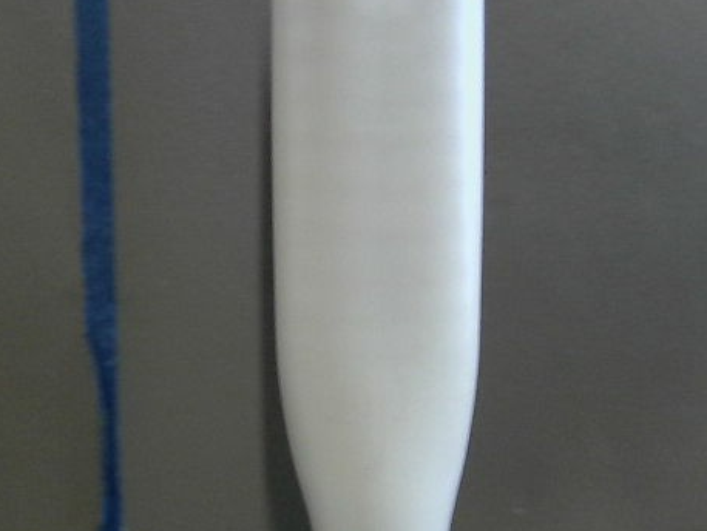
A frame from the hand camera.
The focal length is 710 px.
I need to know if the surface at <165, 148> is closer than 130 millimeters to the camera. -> No
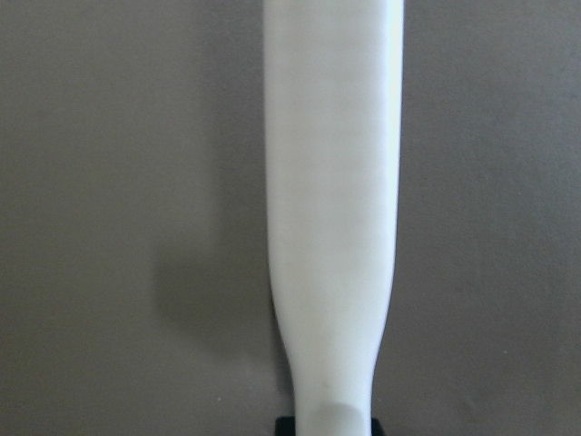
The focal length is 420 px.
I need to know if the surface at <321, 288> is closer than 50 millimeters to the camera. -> No
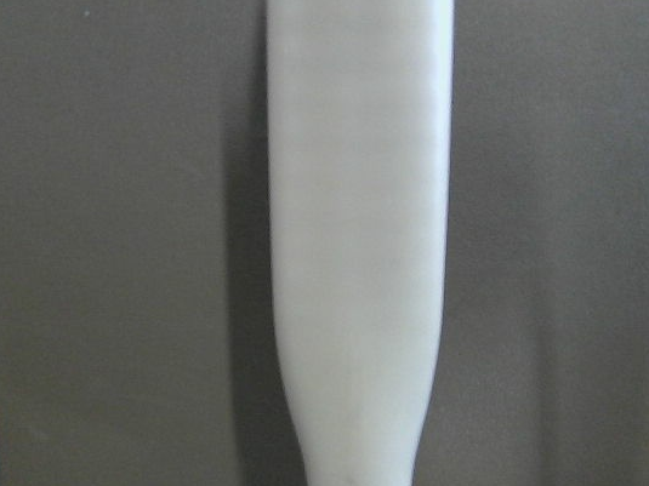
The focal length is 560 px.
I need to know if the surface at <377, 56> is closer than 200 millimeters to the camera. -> Yes
